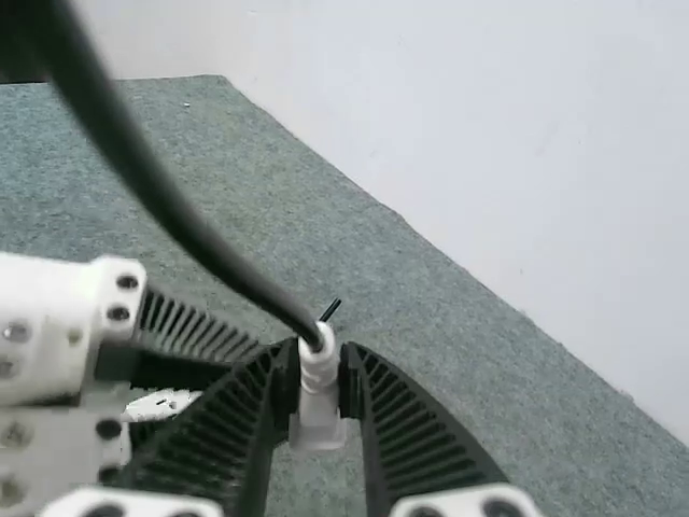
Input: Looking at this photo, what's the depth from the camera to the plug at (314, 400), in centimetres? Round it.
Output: 13
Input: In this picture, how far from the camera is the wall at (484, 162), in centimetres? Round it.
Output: 50
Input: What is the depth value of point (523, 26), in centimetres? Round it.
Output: 44
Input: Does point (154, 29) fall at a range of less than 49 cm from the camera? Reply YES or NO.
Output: NO
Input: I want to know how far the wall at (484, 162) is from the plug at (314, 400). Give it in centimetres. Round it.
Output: 43
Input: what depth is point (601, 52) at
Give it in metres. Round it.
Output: 0.41
